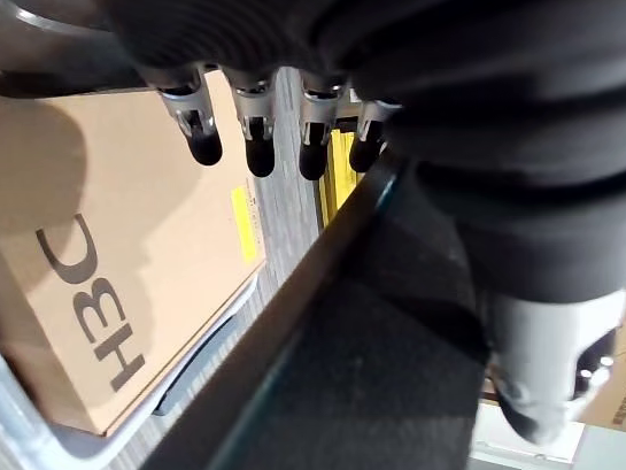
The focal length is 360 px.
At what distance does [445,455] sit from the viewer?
0.070 metres

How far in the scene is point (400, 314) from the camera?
87 mm

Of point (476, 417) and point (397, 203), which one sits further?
point (397, 203)

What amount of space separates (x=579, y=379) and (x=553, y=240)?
4.4 centimetres

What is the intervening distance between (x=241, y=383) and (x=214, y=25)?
6.9 centimetres

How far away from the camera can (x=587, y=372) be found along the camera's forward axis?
7.7 cm

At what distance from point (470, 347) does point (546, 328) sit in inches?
0.84

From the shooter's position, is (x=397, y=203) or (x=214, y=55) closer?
(x=214, y=55)

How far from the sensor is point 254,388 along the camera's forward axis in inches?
2.64

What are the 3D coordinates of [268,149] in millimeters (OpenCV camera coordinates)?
(-25, -46, 200)

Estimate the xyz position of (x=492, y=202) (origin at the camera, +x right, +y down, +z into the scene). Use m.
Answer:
(0.028, -0.005, 0.059)

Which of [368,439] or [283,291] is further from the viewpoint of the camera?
[283,291]

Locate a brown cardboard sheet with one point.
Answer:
(97, 257)

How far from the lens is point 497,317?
7.3 centimetres

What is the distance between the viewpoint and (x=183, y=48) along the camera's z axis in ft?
0.263

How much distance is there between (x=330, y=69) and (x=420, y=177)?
0.027 meters

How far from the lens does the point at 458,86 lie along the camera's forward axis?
51mm

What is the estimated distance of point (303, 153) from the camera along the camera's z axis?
0.189 m
